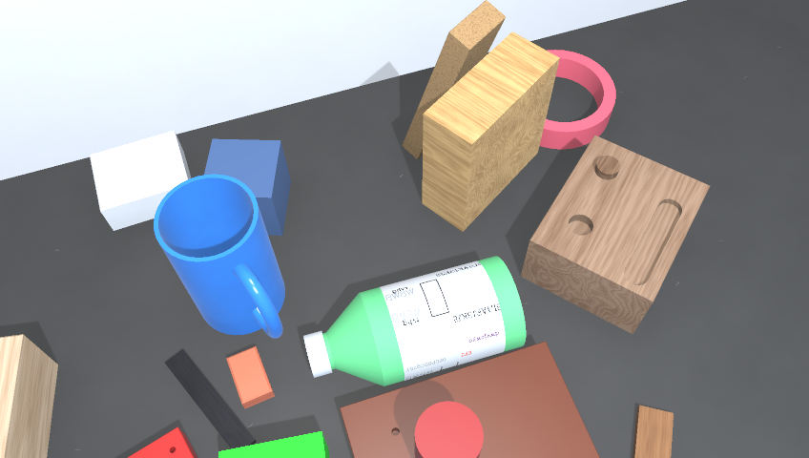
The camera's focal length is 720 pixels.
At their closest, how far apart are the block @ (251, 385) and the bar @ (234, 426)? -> 8 mm.
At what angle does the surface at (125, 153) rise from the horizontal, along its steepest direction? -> 0°.
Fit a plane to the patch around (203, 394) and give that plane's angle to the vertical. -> 90°.
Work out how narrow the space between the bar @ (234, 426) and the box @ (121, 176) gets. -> 126 mm.
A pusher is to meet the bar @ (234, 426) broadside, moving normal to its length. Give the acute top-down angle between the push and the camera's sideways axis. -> 41°.
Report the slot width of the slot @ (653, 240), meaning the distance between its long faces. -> 17 mm.
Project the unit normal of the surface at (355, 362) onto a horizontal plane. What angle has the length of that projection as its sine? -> 62°.
